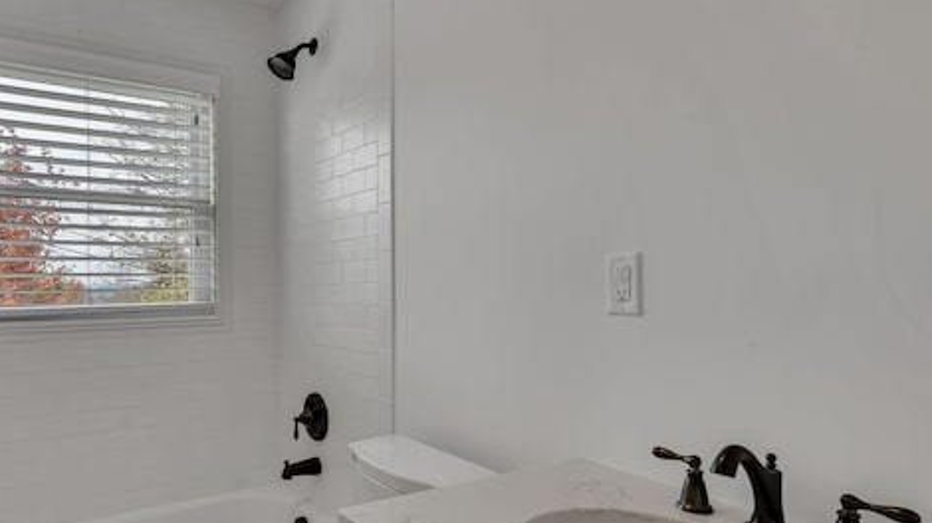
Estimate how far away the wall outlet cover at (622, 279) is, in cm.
127.9
